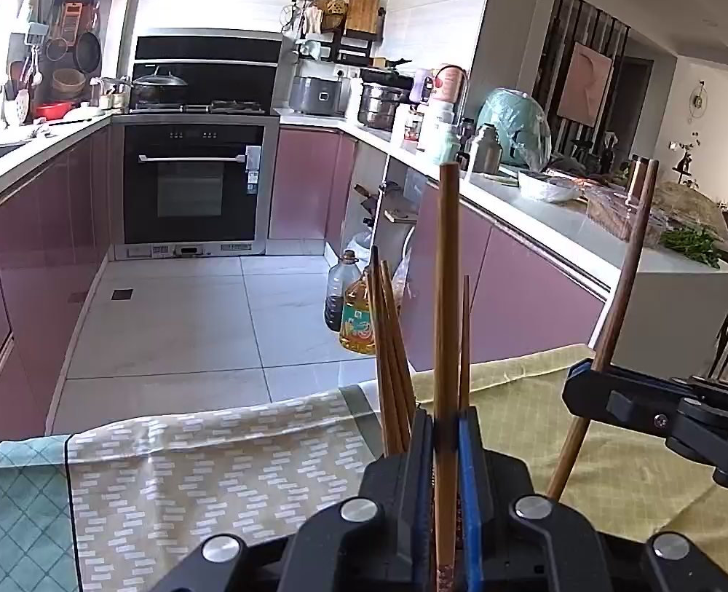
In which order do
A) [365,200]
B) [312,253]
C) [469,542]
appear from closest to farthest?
[469,542], [365,200], [312,253]

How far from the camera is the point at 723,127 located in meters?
3.666

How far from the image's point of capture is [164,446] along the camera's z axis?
0.335 meters

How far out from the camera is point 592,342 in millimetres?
767

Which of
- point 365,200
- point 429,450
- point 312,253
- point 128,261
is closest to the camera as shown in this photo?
point 429,450

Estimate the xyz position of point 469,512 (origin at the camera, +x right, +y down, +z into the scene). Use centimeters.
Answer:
(1.9, 4.2, 7.7)

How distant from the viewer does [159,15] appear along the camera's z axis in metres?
2.079

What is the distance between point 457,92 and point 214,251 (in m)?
1.503

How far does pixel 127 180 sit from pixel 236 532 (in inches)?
86.77

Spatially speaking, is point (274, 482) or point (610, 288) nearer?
point (274, 482)

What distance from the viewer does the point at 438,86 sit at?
67.10 inches

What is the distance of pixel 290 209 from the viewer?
242.7 centimetres

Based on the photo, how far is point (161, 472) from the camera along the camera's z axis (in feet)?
1.033

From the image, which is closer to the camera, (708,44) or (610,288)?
(610,288)

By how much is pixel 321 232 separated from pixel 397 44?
119.3 cm

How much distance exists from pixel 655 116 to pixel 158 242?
14.635 feet

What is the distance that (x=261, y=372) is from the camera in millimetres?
1613

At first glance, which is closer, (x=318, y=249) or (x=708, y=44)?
(x=318, y=249)

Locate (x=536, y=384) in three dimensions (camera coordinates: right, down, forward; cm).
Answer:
(20.3, 10.5, 49.8)

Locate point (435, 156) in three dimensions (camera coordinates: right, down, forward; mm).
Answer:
(243, -497, 1525)

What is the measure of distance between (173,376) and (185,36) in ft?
6.218

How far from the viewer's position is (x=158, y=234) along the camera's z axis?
2231 millimetres

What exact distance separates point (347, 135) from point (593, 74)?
2480mm
